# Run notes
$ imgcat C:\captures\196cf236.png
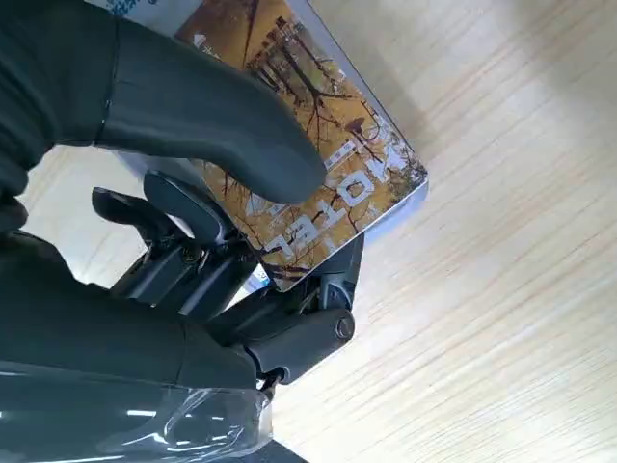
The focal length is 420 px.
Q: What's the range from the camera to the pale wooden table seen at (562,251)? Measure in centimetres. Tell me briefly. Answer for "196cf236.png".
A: Roughly 19 cm.
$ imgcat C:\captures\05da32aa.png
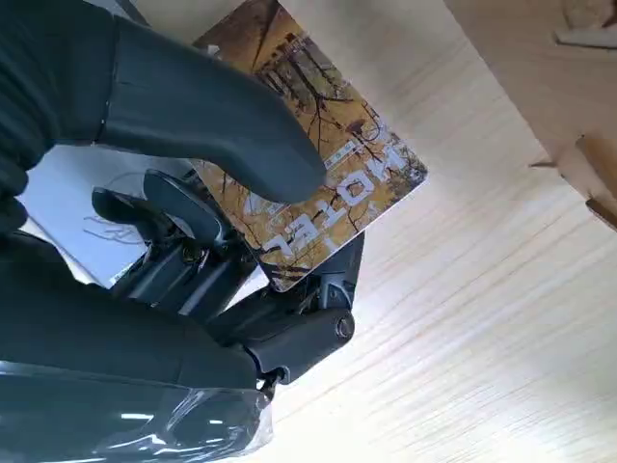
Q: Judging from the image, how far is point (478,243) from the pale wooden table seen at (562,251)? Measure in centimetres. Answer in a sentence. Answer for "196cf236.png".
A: The distance is about 4 cm.
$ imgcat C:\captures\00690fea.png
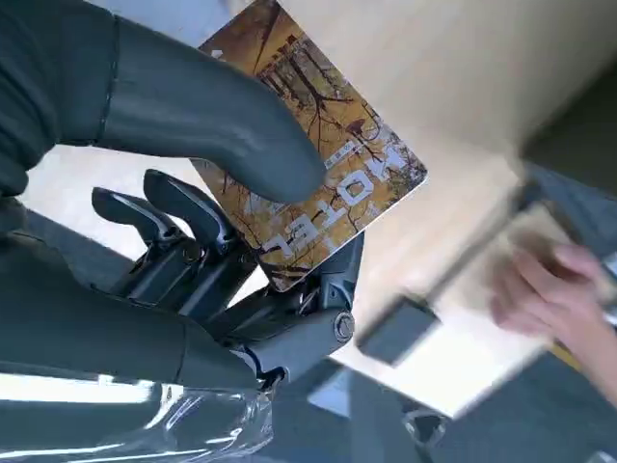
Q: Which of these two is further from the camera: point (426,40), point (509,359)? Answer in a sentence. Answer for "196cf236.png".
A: That would be point (509,359).
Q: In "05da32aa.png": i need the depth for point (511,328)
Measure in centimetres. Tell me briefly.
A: Somewhere near 21 cm.
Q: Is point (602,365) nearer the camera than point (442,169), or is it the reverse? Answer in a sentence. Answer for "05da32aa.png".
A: That would be point (442,169).
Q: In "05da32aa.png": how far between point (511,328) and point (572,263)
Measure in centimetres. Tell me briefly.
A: ~4 cm
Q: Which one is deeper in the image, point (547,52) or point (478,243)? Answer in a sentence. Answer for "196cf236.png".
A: I think point (478,243).
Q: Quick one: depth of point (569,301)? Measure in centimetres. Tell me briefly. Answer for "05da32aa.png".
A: Close to 20 cm.
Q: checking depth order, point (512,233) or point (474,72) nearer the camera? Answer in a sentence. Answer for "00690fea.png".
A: Point (474,72) sits closer.
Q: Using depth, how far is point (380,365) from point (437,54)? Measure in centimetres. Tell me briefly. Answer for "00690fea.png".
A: Looks like 33 cm.
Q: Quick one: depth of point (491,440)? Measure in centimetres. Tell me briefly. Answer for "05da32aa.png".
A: Approximately 25 cm.
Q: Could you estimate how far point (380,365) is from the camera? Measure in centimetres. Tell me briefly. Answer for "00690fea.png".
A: Roughly 46 cm from the viewpoint.
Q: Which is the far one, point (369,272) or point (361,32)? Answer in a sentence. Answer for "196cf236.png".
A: Point (369,272) is more distant.
